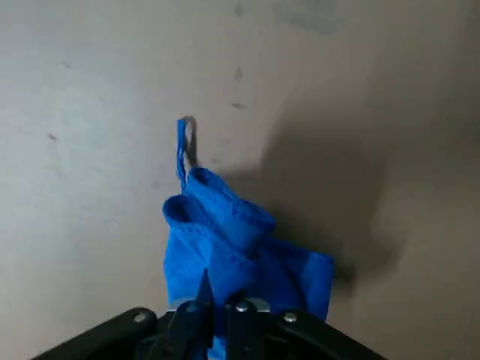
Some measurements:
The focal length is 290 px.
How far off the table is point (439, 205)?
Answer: 0.000 m.
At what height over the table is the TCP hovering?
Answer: 0.080 m.
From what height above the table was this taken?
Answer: 0.203 m.
